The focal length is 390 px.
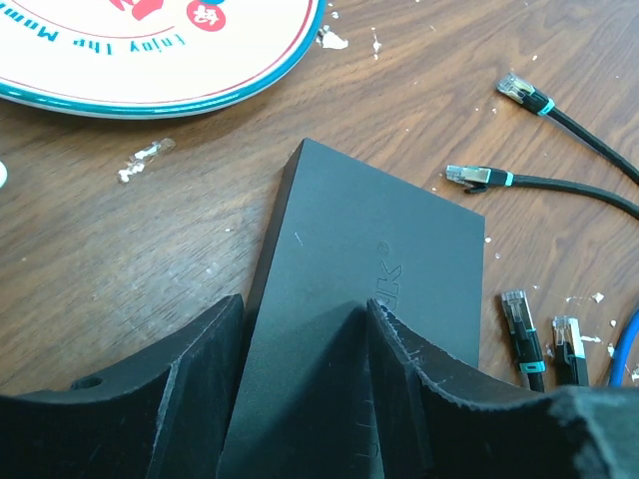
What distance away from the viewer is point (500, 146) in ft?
0.833

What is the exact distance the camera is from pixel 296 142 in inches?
7.50

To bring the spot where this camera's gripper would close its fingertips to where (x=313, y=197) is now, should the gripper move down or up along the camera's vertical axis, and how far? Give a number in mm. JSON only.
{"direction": "up", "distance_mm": 43}

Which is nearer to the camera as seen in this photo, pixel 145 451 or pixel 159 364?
pixel 145 451

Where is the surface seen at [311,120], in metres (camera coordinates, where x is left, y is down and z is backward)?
(0.008, -0.062, -0.198)

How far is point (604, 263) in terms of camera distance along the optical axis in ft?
0.871

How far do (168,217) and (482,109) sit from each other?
21.1cm

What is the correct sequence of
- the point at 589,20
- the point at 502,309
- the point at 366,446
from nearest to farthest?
the point at 366,446
the point at 502,309
the point at 589,20

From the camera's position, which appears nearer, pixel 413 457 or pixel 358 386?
pixel 413 457

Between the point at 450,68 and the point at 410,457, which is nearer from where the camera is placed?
the point at 410,457

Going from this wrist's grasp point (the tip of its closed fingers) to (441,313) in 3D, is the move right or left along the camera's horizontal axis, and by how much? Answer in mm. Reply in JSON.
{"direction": "right", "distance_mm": 58}

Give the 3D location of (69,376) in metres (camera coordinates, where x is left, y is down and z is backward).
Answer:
(0.086, 0.045, -0.129)

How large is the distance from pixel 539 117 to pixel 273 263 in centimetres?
24.5

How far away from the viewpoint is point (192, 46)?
0.174 metres

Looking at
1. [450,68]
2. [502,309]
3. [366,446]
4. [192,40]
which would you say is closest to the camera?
[366,446]

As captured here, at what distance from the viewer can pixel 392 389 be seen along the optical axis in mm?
85

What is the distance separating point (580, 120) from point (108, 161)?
0.330 metres

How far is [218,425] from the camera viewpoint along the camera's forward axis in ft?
0.344

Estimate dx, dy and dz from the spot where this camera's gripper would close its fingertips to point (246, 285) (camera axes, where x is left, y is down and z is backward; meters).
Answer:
(0.025, -0.006, -0.014)

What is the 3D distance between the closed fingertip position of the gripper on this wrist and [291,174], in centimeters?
5.5

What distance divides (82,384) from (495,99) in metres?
0.282

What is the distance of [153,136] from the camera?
0.163 metres

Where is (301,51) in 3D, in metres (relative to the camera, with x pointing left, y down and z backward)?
(0.011, -0.087, -0.176)

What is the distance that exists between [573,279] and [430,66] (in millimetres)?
165

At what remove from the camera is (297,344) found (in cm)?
13.7

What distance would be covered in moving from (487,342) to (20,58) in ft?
0.785

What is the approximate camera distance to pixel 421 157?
222 mm
